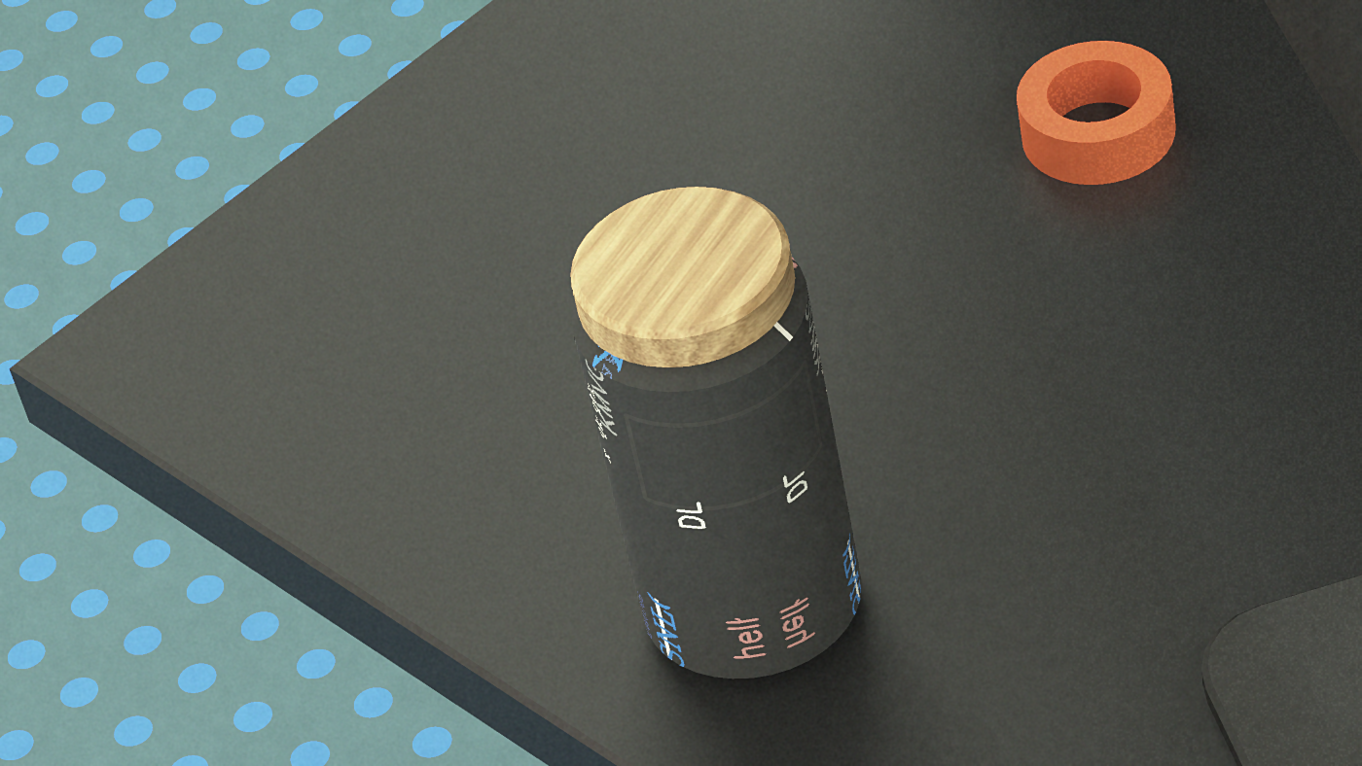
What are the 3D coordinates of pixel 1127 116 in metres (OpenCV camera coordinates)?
(0.150, -0.090, 1.362)

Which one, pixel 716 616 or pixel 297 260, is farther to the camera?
pixel 297 260

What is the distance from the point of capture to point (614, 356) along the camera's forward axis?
1.15m

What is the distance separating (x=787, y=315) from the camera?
115.2cm

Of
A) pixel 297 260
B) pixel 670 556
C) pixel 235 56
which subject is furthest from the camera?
pixel 235 56

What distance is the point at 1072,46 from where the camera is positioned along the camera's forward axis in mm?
1392

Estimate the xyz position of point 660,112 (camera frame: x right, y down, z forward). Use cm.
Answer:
(-0.7, -9.5, 143.1)

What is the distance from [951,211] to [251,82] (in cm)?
166.6

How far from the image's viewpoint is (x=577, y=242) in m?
1.39

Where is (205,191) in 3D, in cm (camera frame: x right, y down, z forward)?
(-33.9, -13.7, 289.7)

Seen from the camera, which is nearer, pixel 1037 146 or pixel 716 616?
pixel 716 616

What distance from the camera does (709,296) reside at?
1138 mm

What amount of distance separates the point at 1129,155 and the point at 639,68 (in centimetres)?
19.1

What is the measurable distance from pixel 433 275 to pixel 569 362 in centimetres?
7.0

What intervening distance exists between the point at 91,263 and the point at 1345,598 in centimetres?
176.9

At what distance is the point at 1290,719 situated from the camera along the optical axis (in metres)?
1.18

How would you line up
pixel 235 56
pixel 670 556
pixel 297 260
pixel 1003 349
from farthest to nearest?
pixel 235 56
pixel 297 260
pixel 1003 349
pixel 670 556

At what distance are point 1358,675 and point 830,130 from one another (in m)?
0.32

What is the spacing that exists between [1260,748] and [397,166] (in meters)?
0.42

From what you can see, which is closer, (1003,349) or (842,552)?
(842,552)

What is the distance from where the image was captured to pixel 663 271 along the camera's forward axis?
1149mm

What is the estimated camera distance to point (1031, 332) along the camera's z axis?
52.06 inches

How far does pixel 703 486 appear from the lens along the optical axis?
116.9 centimetres
